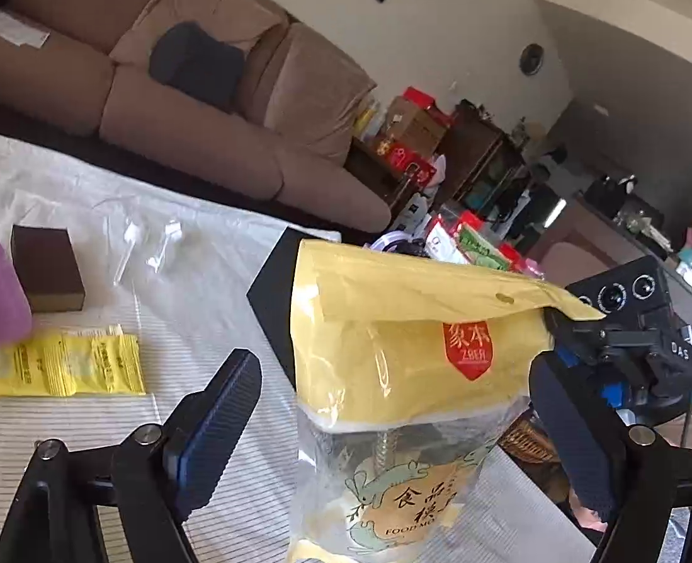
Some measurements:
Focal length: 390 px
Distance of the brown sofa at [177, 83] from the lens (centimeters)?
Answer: 111.7 centimeters
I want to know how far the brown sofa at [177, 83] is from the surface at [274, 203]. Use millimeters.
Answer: 555 millimeters
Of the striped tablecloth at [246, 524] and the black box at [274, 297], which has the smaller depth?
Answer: The striped tablecloth
